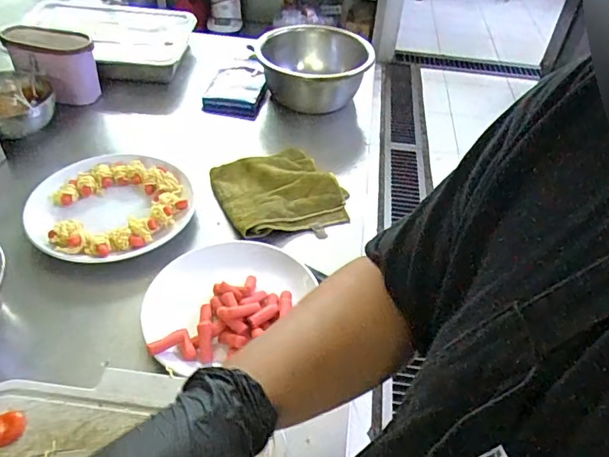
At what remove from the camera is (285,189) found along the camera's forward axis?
85.1 centimetres

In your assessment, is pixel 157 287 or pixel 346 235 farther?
pixel 346 235

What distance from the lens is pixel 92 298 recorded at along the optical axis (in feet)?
2.364

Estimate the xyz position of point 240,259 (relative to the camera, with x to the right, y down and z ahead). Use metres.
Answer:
(-0.096, 0.046, 0.737)

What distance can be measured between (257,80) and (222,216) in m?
0.466

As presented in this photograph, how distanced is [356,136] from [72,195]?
65.9cm

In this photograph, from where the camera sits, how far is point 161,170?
86.8cm

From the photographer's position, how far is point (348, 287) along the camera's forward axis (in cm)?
38.3

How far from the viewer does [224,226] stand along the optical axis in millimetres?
812

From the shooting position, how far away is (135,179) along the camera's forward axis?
34.60 inches

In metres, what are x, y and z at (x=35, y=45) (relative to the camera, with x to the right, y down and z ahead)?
(-0.593, -0.404, 1.098)

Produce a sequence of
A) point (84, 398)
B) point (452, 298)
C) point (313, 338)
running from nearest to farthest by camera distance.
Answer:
point (452, 298), point (313, 338), point (84, 398)

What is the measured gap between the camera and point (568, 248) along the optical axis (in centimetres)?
26.2

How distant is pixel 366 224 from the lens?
86.0 centimetres

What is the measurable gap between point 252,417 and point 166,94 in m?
1.164

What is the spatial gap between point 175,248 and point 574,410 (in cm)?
60.5

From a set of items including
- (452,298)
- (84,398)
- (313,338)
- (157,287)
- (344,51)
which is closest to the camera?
(452,298)

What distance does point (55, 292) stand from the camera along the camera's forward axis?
2.428 ft

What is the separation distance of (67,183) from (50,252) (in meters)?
0.161

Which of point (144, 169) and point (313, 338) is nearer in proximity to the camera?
point (313, 338)

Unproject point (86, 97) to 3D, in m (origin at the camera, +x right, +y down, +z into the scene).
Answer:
(-0.518, -0.311, 1.183)

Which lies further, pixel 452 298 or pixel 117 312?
pixel 117 312

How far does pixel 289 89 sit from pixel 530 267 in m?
0.841
